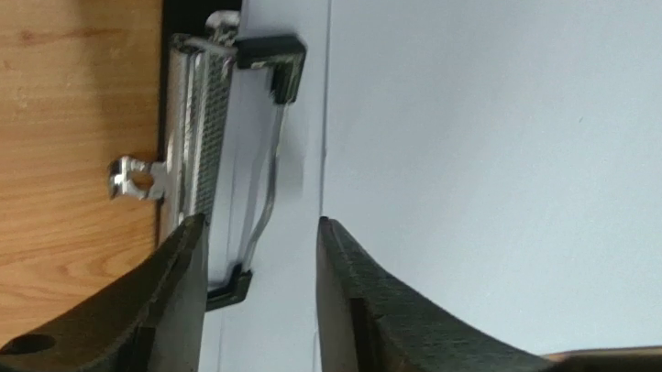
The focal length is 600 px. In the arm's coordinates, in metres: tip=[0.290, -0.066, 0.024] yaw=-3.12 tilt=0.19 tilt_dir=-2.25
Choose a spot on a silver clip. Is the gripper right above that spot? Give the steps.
Silver clip: pixel (198, 147)
Spot straight below the gripper: (253, 181)
Gap right in the image ≈ -0.015 m
Gap up in the image ≈ 0.019 m
Image right, in the arm's axes = (cos(yaw), sin(yaw)) = (cos(-3.12), sin(-3.12)) = (-1.000, -0.022)
Image up, in the arm's axes = (-sin(yaw), cos(yaw)) = (0.022, -1.000)
Move = gap right × image right + gap up × image up = -0.015 × (-1.000, -0.022) + 0.019 × (0.022, -1.000) = (0.015, -0.019) m
New position = tip + move = (0.290, -0.066) + (0.015, -0.019) = (0.305, -0.085) m
Length of the move = √(0.015² + (-0.019)²) = 0.024 m
Lined up (within 0.02 m)? 0.024 ≥ 0.02, so no
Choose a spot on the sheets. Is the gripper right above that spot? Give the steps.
Sheets: pixel (565, 71)
Spot straight below the gripper: (253, 181)
Gap right in the image ≈ 0.081 m
Gap up in the image ≈ 0.030 m
Image right, in the arm's axes = (cos(yaw), sin(yaw)) = (cos(-3.12), sin(-3.12)) = (-1.000, -0.022)
Image up, in the arm's axes = (-sin(yaw), cos(yaw)) = (0.022, -1.000)
Move = gap right × image right + gap up × image up = 0.081 × (-1.000, -0.022) + 0.030 × (0.022, -1.000) = (-0.080, -0.032) m
New position = tip + move = (0.290, -0.066) + (-0.080, -0.032) = (0.210, -0.098) m
Length of the move = √((-0.080)² + (-0.032)²) = 0.086 m
Lined up (within 0.02 m)? 0.086 ≥ 0.02, so no
